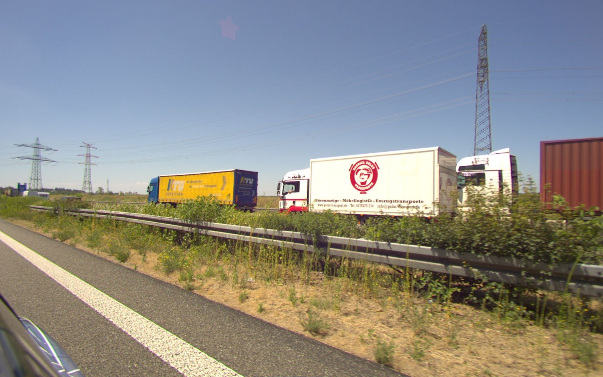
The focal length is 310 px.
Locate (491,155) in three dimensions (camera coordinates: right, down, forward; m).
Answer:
(6.63, -1.04, 10.66)

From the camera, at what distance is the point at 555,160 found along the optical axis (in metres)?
12.5

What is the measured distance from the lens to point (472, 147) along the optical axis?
10995 millimetres

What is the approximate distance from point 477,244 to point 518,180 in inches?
41.5

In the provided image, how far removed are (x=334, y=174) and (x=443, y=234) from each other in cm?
1086

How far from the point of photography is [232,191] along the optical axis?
26.4m

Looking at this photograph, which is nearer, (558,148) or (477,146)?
(477,146)

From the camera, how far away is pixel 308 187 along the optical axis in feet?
51.9

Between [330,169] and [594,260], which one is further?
[330,169]

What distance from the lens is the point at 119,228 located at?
1133 centimetres

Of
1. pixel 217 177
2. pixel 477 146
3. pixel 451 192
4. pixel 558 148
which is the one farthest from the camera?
pixel 217 177

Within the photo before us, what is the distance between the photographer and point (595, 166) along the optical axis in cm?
1212

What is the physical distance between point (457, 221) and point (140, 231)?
977 centimetres

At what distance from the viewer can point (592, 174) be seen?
13256 millimetres

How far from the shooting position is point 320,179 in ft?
50.8

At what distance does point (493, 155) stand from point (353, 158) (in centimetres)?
542

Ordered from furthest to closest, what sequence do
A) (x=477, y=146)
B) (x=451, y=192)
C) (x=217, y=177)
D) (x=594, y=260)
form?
(x=217, y=177), (x=477, y=146), (x=451, y=192), (x=594, y=260)

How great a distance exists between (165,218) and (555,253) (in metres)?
8.44

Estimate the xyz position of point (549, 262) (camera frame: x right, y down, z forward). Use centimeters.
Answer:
(258, 74, 320)

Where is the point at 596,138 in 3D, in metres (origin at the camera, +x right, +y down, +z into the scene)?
(11.26, -1.79, 11.79)

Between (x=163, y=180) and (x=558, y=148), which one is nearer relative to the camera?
(x=558, y=148)

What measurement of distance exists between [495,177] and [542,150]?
426 centimetres

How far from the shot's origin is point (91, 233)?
11.6 meters
